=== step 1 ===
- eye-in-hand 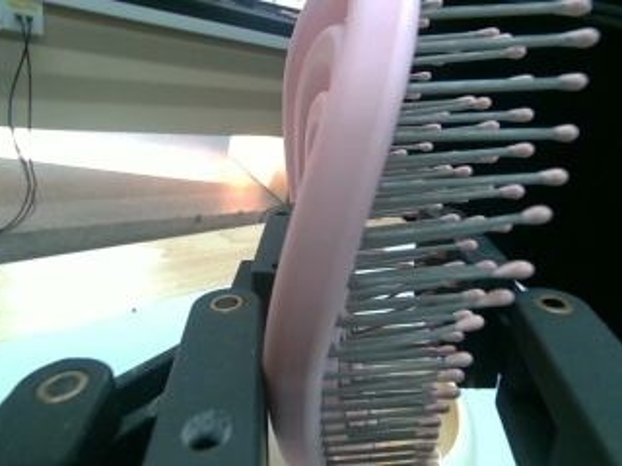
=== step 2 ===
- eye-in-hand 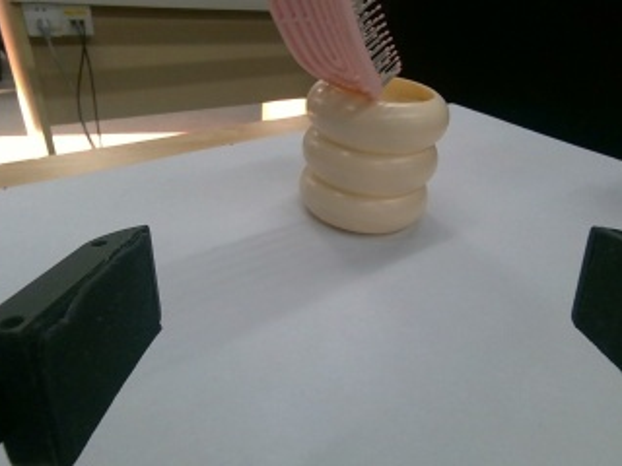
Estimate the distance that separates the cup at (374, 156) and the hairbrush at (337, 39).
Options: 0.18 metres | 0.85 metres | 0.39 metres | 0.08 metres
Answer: 0.08 metres
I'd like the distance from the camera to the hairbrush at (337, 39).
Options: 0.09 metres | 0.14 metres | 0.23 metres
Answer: 0.23 metres
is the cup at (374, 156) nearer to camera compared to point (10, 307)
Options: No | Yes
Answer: No
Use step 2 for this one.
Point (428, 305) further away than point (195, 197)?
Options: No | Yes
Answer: No
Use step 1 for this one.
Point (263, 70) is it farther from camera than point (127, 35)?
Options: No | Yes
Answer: Yes
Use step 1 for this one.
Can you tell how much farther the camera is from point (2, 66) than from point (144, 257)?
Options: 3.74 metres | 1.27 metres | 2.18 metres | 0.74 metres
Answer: 0.74 metres
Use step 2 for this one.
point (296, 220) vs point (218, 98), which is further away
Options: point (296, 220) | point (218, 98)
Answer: point (218, 98)
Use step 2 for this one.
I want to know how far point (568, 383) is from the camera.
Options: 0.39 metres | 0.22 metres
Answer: 0.22 metres
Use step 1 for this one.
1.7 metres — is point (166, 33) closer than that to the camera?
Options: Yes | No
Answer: Yes
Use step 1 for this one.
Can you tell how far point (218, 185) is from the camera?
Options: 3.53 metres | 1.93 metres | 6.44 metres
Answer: 1.93 metres
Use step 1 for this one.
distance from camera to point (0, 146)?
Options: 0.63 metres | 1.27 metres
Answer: 1.27 metres
